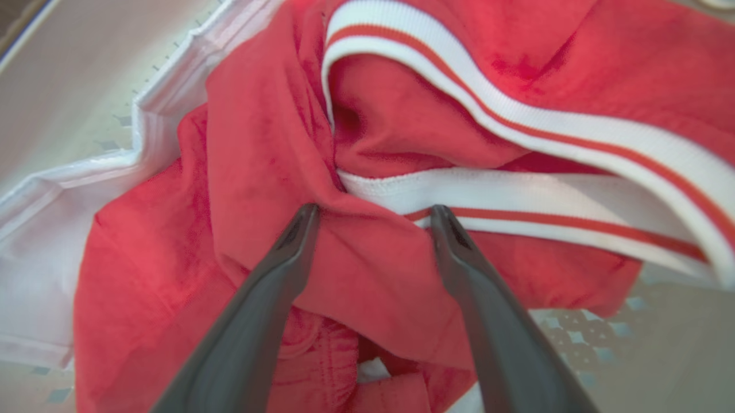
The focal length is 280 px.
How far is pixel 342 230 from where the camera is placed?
3.88 inches

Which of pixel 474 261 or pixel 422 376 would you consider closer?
pixel 474 261

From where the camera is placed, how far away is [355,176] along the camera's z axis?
9.9 centimetres

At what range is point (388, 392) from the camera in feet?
0.380

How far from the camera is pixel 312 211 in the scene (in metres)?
0.094

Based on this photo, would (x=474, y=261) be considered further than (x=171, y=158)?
No

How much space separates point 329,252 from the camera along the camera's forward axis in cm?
9.9

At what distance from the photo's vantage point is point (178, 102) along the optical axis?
116 millimetres

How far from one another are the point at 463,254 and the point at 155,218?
116 millimetres

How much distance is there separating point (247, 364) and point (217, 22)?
12.5 cm

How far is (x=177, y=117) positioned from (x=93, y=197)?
46mm

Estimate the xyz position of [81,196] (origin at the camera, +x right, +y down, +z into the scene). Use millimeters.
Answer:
(-113, 0, 103)

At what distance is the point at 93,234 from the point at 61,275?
21mm

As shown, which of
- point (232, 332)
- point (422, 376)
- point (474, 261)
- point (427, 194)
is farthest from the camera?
point (422, 376)

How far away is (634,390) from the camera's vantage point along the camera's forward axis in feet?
0.320

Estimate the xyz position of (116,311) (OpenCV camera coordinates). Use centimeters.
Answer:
(-9.7, 4.4, 10.1)

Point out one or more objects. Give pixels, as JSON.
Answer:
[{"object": "clothing", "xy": [252, 172]}]

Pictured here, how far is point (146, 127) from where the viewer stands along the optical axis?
0.110 metres
